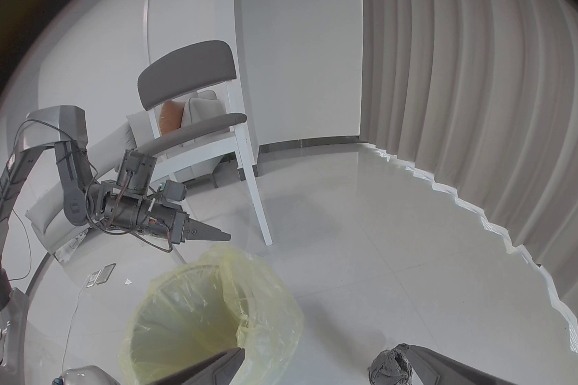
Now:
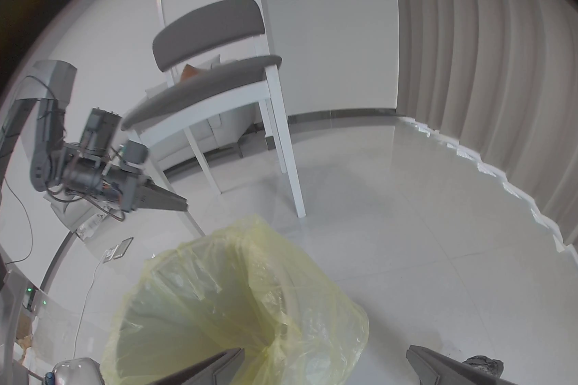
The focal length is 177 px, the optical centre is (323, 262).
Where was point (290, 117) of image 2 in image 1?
[262, 147]
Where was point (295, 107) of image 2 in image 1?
[268, 138]
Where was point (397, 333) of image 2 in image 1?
[347, 335]
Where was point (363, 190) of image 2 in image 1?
[323, 218]
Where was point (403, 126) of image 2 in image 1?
[365, 152]
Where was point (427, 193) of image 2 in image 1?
[379, 216]
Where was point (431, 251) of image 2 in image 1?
[378, 267]
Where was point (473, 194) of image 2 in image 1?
[422, 213]
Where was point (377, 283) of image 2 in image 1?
[330, 296]
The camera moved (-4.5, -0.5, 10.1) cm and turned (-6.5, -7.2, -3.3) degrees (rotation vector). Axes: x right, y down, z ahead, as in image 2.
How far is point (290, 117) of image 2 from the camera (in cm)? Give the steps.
In image 1: (262, 147)
Lens distortion: too large to triangulate
Estimated depth ≈ 142.9 cm
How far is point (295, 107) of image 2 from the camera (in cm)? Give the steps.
In image 1: (268, 138)
Lens distortion: too large to triangulate
Estimated depth ≈ 134.2 cm
